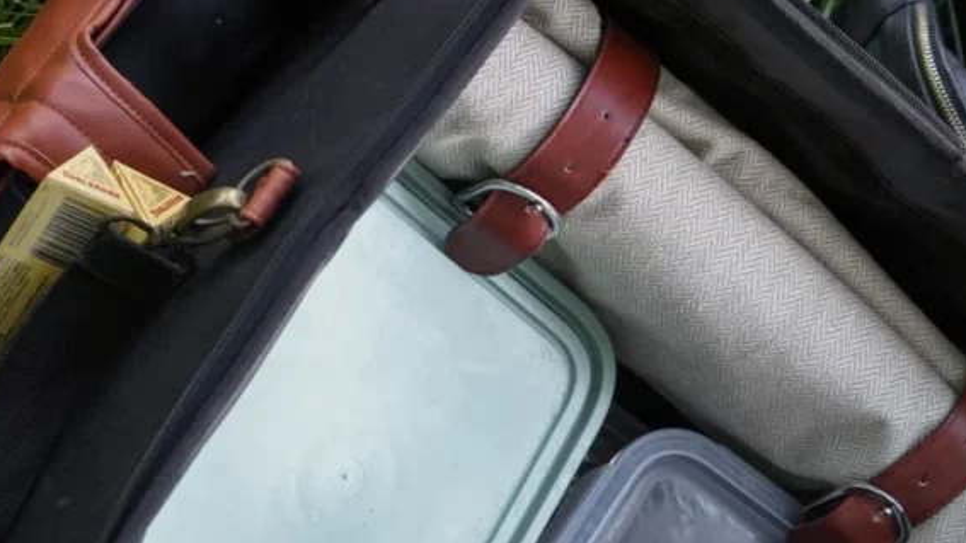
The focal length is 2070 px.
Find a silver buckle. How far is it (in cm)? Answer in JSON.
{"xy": [873, 494], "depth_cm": 80.0}
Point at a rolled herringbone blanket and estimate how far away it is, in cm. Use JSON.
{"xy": [759, 307], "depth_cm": 77.5}
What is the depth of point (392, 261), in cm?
77.7
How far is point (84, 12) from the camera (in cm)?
74.5
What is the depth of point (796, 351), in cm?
78.4
